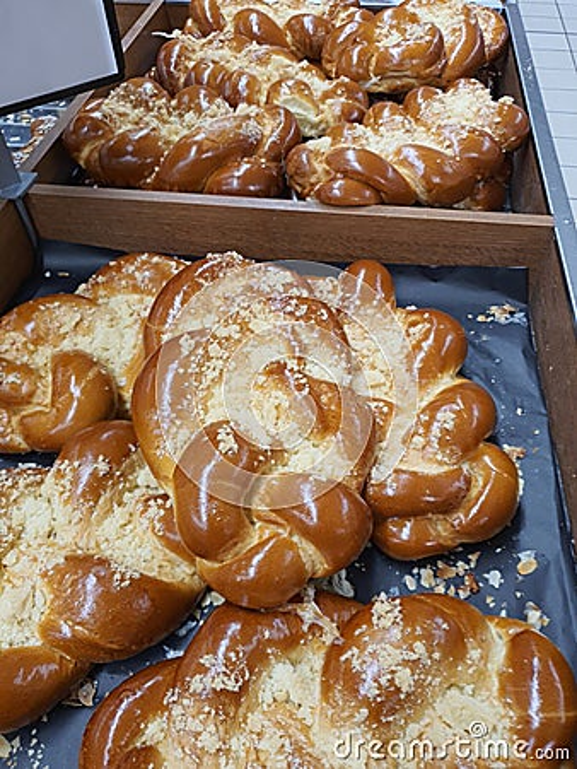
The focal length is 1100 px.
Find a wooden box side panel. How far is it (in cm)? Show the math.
Position in the image: (284, 226)
Edges: (33, 211), (550, 241)
Size in pixels = √((550 − 33)² + (241 − 211)²) = 518 px
Actual size ≈ 50.0 cm
Distance from the camera = focal length × actual size ÷ size in pixels = 1100 × 50.0 ÷ 518 = 106.2 cm
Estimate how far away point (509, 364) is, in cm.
101.8
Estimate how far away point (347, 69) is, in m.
1.24
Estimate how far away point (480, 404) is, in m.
0.91
